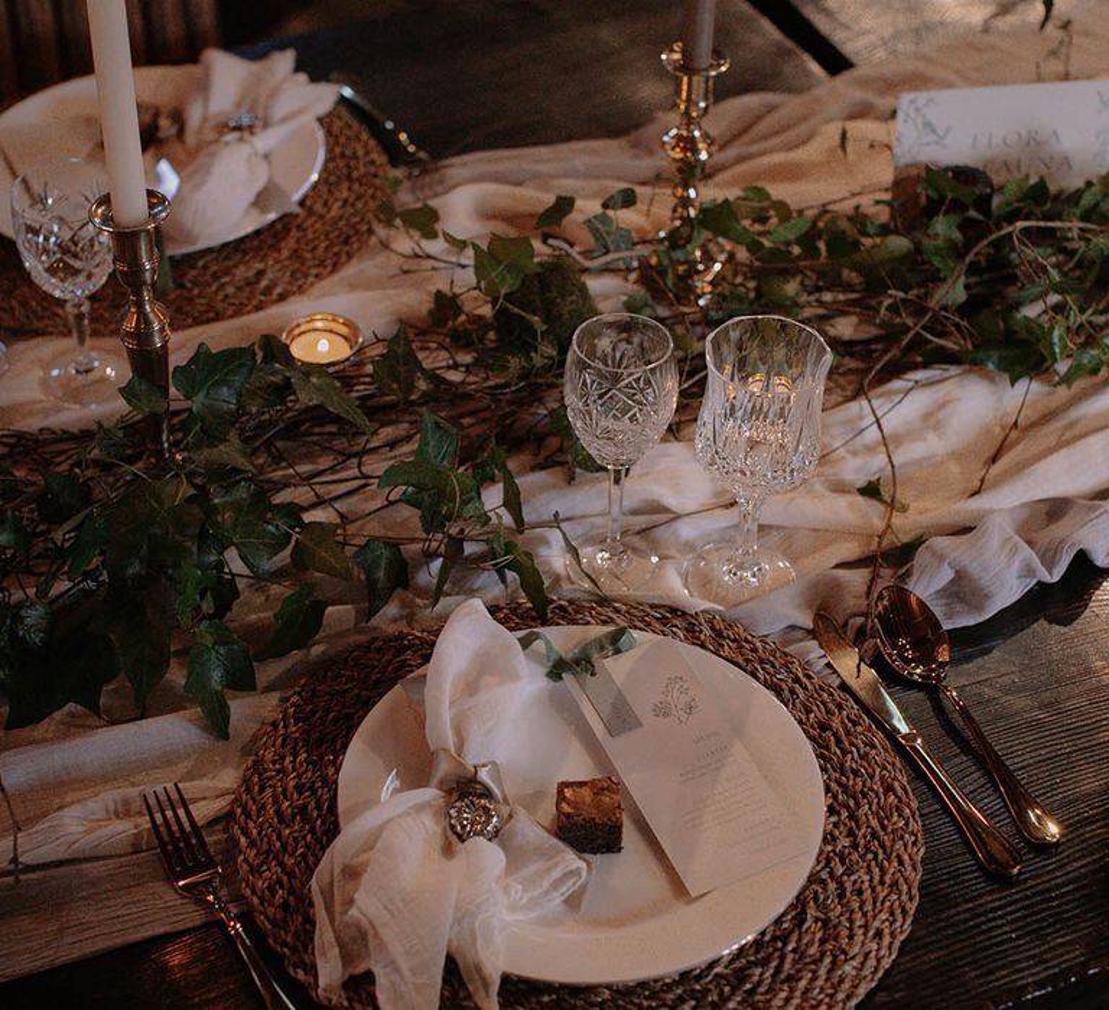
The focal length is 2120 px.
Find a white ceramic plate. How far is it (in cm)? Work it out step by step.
Pixel: (637, 875)
Edge pixels: (347, 753), (802, 883)
Apparent span = sqrt((802 - 347)^2 + (883 - 753)^2) = 473 px
Physical span ≈ 24.9 cm
Distance from the camera = focal length * physical span / apparent span = 2120 * 24.9 / 473 = 111.6 cm
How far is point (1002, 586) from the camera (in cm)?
130.1
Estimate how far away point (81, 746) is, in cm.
121.8
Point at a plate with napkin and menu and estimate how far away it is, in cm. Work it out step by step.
Pixel: (529, 877)
Edge pixels: (316, 869), (819, 769)
Apparent span = sqrt((819 - 316)^2 + (869 - 769)^2) = 513 px
Physical span ≈ 27.0 cm
Distance from the camera = focal length * physical span / apparent span = 2120 * 27.0 / 513 = 111.6 cm
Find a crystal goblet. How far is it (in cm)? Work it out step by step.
Pixel: (755, 443)
Edge pixels: (729, 605), (776, 316)
Apparent span = sqrt((776 - 729)^2 + (605 - 316)^2) = 293 px
Physical span ≈ 17.7 cm
Distance from the camera = focal length * physical span / apparent span = 2120 * 17.7 / 293 = 128.1 cm
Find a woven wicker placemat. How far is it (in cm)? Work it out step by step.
Pixel: (747, 977)
Edge pixels: (244, 787), (914, 867)
Apparent span = sqrt((914 - 244)^2 + (867 - 787)^2) = 675 px
Physical span ≈ 36.2 cm
Distance from the camera = focal length * physical span / apparent span = 2120 * 36.2 / 675 = 113.7 cm
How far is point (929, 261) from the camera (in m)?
1.561
